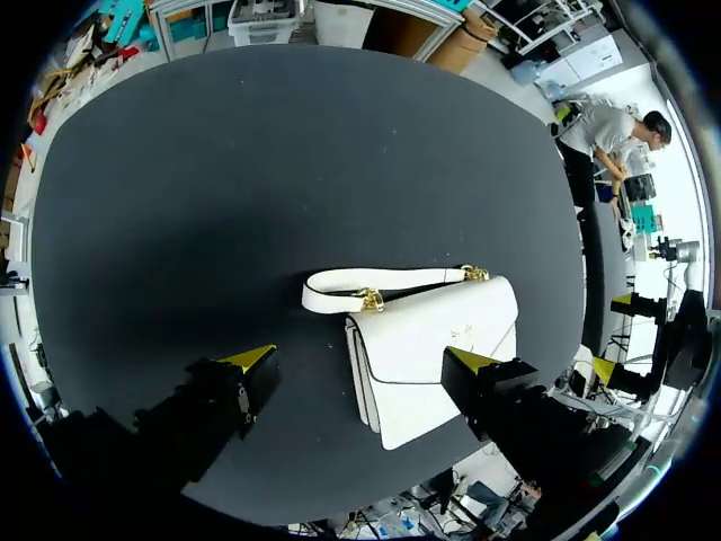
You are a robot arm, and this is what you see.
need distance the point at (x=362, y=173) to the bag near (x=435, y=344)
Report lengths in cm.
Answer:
19.1 cm
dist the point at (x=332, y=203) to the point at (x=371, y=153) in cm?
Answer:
7.9 cm
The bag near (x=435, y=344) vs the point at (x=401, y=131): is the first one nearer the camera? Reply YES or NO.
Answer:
YES
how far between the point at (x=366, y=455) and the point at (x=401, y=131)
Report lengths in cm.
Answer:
41.6 cm
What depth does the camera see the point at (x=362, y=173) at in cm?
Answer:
24.7 cm
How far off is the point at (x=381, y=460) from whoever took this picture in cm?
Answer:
23.8 cm
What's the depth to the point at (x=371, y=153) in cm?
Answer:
25.1 cm
